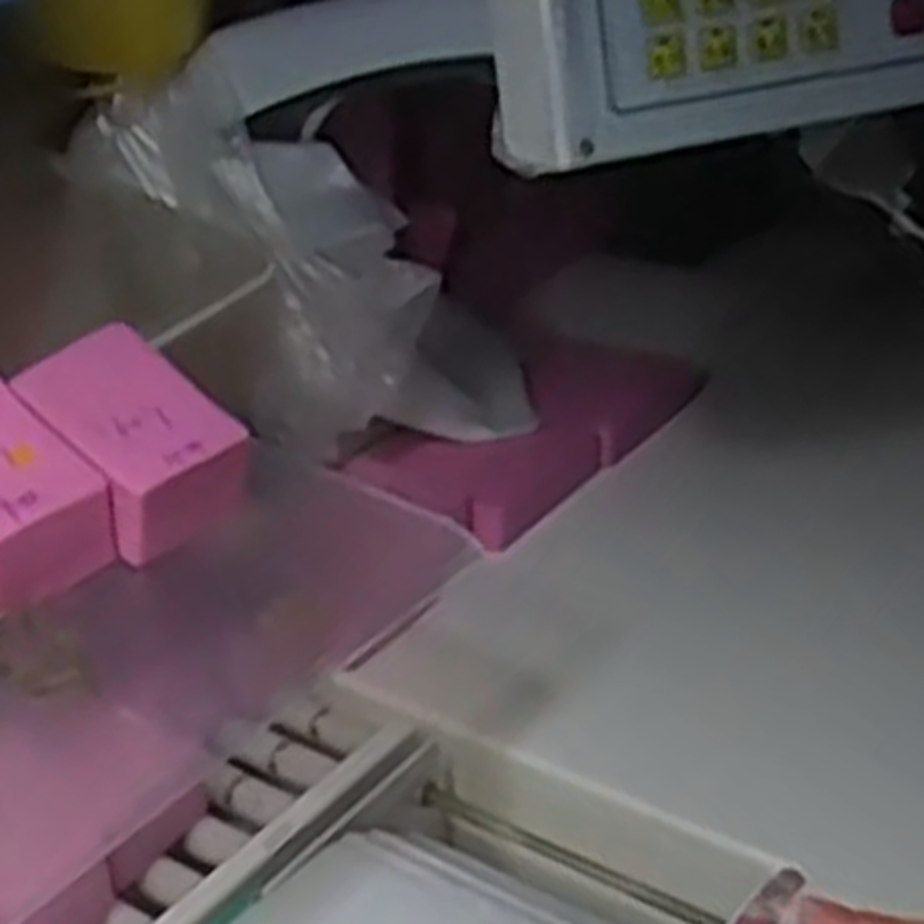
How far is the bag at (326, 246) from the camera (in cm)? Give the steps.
Opposite edges: (166, 83), (455, 440)
Real size ≈ 20.5 cm
Size in pixels = sqrt((455 - 166)^2 + (440 - 83)^2) = 459 px
Focal length ≈ 1560 px
Depth = focal length * real size / size in pixels = 1560 * 20.5 / 459 = 69.7 cm
